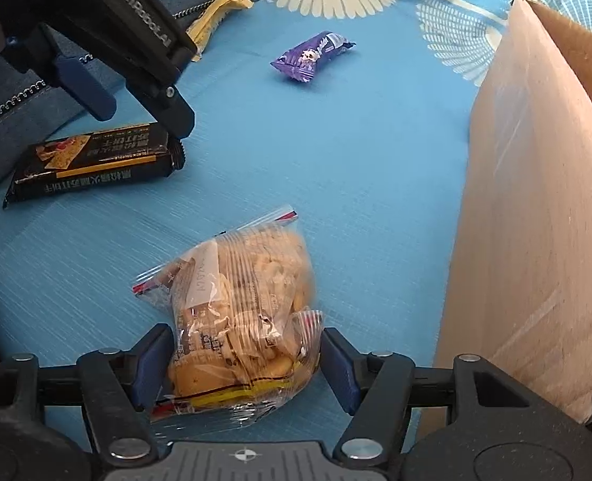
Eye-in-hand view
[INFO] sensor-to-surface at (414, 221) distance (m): 0.239
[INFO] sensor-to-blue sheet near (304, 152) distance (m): 0.266
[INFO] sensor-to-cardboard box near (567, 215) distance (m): 0.095
